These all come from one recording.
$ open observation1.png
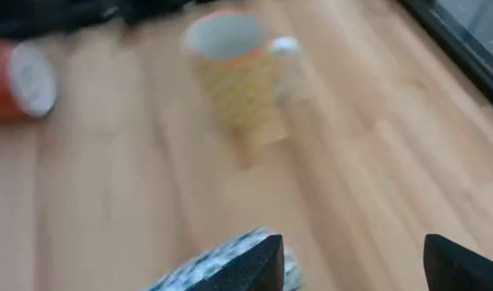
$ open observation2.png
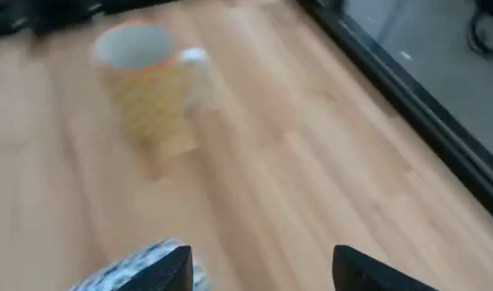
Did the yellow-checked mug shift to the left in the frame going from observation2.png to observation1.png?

No.

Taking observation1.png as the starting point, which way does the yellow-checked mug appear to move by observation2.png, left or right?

Left.

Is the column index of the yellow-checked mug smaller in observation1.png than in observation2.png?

No.

